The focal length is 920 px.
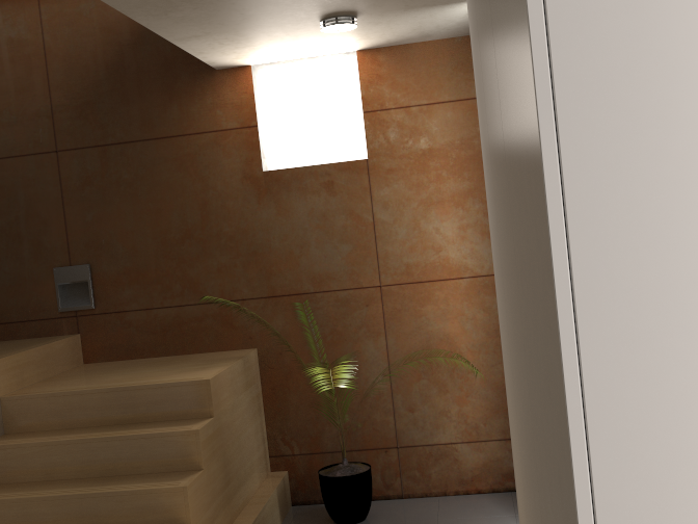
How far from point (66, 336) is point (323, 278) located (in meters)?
1.54

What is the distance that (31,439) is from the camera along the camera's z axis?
166 inches

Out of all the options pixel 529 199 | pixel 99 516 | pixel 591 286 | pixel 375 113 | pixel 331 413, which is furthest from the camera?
pixel 375 113

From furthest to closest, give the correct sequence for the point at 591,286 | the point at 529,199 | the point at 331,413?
1. the point at 331,413
2. the point at 529,199
3. the point at 591,286

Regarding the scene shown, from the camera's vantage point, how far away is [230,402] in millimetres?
4584

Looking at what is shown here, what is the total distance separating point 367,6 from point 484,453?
2.52m

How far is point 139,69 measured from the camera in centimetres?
527

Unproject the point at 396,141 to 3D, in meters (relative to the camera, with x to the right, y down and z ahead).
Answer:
(0.26, -0.66, 5.11)

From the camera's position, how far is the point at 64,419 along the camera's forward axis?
4.37m

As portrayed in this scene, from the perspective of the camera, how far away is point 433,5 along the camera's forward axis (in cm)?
425

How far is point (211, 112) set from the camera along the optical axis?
17.2 feet

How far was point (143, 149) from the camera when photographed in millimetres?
5292

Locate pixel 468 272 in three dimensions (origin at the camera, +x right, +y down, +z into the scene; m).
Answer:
(0.66, 0.06, 5.10)

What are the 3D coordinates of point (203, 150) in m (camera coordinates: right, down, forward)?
(-0.83, -0.64, 5.25)

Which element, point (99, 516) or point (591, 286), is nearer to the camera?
point (591, 286)

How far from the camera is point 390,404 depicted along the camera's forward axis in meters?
5.19

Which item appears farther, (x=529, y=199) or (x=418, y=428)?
(x=418, y=428)

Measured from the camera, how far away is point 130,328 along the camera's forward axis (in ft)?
17.6

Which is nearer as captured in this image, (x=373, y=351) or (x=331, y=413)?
(x=331, y=413)

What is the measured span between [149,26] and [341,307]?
1.93 meters

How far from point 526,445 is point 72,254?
12.3ft

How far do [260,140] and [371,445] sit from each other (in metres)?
1.84

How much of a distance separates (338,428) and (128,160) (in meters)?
1.96
